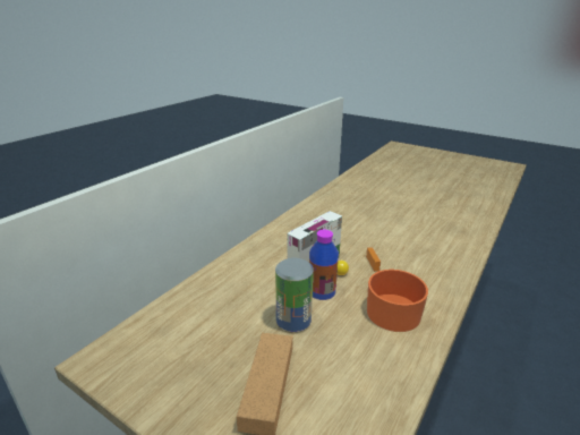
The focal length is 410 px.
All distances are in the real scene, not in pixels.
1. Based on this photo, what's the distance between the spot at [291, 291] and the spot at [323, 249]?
About 121mm.
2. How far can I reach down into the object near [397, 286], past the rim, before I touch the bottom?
About 57mm.
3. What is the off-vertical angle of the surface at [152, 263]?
About 0 deg.
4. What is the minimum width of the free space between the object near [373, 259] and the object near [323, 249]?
About 111mm.
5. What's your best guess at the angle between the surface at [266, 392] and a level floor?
About 0 deg.
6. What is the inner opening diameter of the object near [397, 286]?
About 100mm.
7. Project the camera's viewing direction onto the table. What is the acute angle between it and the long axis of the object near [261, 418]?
About 9 deg.
